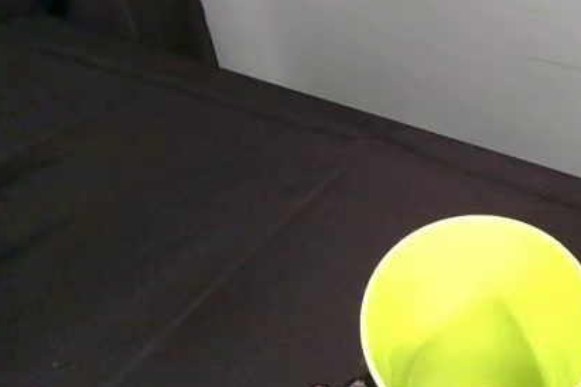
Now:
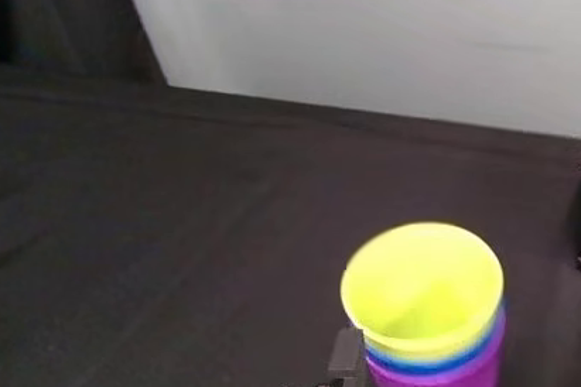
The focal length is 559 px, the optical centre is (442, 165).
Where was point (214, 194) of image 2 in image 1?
[248, 204]
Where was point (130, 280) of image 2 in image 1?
[148, 295]
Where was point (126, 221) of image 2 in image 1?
[153, 221]
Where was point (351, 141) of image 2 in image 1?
[400, 164]
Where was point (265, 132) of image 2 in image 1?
[309, 137]
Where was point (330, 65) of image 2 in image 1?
[384, 58]
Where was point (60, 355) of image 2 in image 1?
[63, 374]
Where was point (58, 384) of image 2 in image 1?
out of view
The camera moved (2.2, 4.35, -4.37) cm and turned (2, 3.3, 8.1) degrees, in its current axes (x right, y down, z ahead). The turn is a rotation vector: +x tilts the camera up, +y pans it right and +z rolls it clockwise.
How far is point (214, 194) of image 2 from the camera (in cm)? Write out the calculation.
In image 1: (248, 204)
Lens distortion: small
With the camera's turn undone = (248, 204) rotated by (-2, -3.3, -8.1) degrees = (219, 255)
Shift in y = 255 - 194 = 61 px
Pixels from centre = 255 - 165 = 90 px
Depth = (focal length × move down - pixels from centre × move ahead) / shift = (559 × 4.35 - 90 × (-4.37)) / 61 = (2431.65 - (-393.3)) / 61 = 2824.95 / 61 = 46.3 cm
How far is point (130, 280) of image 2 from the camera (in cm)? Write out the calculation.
In image 1: (148, 295)
Lens distortion: small
With the camera's turn undone = (148, 295) rotated by (-2, -3.3, -8.1) degrees = (126, 365)
Shift in y = 365 - 280 = 85 px
Pixels from centre = 365 - 165 = 200 px
Depth = (focal length × move down - pixels from centre × move ahead) / shift = (559 × 4.35 - 200 × (-4.37)) / 85 = (2431.65 - (-874)) / 85 = 3305.65 / 85 = 38.9 cm
